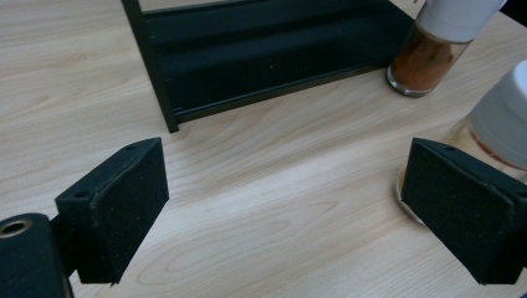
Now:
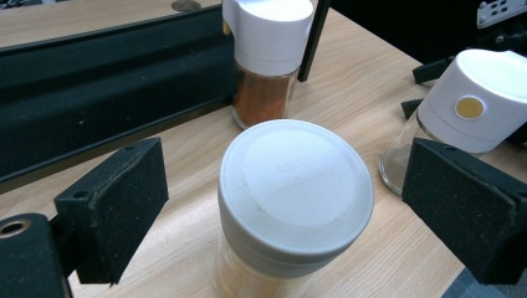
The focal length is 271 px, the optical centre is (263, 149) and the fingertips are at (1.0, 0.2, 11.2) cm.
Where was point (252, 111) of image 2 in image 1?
[412, 73]
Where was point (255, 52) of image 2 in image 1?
[445, 17]
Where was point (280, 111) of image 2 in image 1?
[437, 76]
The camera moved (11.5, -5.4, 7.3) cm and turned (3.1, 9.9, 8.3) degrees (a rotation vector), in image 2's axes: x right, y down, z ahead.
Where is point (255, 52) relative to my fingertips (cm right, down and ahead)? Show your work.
Same point in image 1: (445, 17)
Lens distortion: small
With the camera's turn undone = (445, 17) rotated by (-3.1, -9.9, -8.3) degrees = (363, 26)
Disparity in x = 363 - 255 = 108 px
Pixels from centre = 363 - 263 = 100 px
Depth = (focal length * move right - pixels from centre * move ahead) / disparity = (271 * 11.5 - 100 * 7.3) / 108 = (3116.5 - 730) / 108 = 2386.5 / 108 = 22.1 cm
Right of the camera = (x - centre x) * depth / focal length = (255 - 263) * 22.1 / 271 = -0.7 cm
Down from the camera = (y - centre y) * depth / focal length = (52 - 149) * 22.1 / 271 = -7.9 cm
Offset = (right, down, depth) - fingertips = (-0.7, -7.9, 22.1) - (1.0, 0.2, 11.2) = (-1.7, -8.1, 10.9) cm
Between the fingers? no
